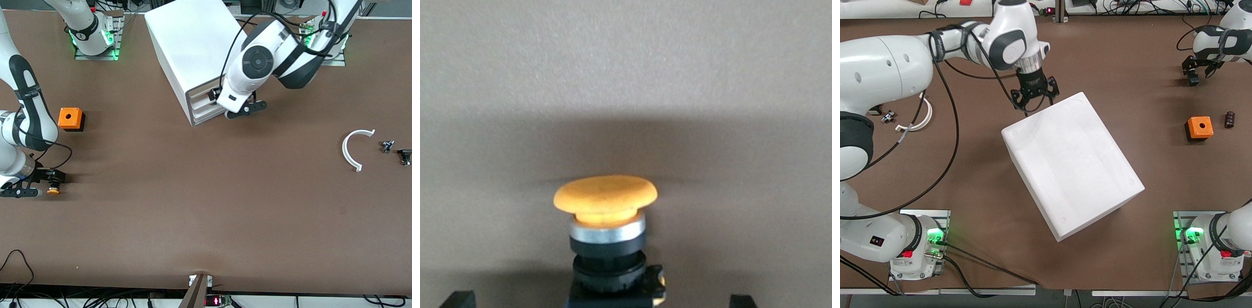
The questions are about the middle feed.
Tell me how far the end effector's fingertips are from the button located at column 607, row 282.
Around 1.3 centimetres to the button located at column 607, row 282.
